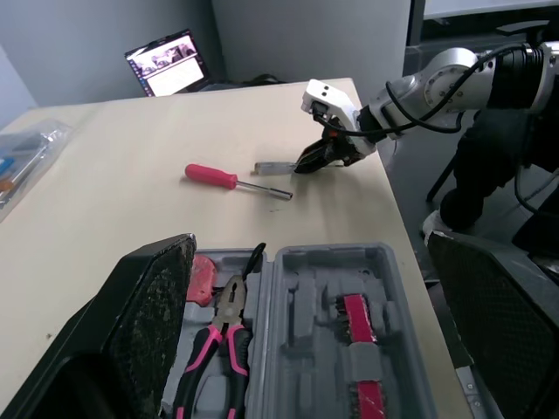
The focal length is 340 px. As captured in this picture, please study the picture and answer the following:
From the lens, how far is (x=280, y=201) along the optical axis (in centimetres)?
44.9

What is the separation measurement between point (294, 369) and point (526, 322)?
0.234m

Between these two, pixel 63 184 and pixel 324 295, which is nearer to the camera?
pixel 324 295

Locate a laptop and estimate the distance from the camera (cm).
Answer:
[171,62], 103.4 cm

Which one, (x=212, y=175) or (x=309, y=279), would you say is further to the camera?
(x=212, y=175)

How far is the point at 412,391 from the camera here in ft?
0.775

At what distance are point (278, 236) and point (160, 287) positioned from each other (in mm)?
325

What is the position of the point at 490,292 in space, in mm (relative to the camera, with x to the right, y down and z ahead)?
(45, 18, 72)

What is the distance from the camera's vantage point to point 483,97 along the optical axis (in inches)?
13.46

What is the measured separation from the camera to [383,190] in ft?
1.431

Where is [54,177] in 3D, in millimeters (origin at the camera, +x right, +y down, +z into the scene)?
(-381, -56, 571)

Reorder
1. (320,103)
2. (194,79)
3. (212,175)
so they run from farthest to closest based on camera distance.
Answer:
(194,79)
(212,175)
(320,103)

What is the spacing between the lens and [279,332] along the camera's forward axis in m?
0.286

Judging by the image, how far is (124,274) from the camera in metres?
0.069

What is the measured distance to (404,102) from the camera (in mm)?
381

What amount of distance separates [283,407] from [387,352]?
9.0 centimetres

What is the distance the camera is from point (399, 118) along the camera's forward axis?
39.2 cm
